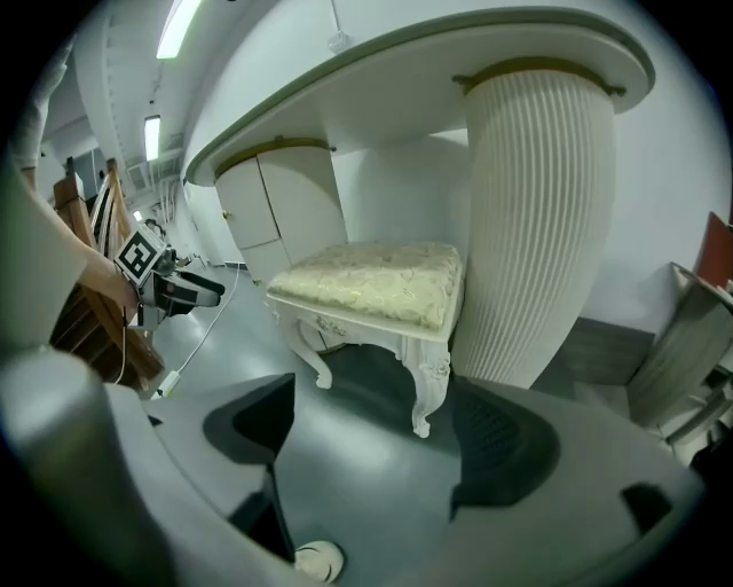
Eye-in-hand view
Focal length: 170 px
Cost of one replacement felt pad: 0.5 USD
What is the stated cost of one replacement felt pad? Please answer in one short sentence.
The stated cost of one replacement felt pad is 0.5 USD.
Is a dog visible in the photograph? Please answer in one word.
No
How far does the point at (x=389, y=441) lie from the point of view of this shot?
The point at (x=389, y=441) sits about 38.2 cm away.
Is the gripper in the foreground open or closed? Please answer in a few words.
The gripper is open.
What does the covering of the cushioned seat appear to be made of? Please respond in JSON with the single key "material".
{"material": "fabric"}
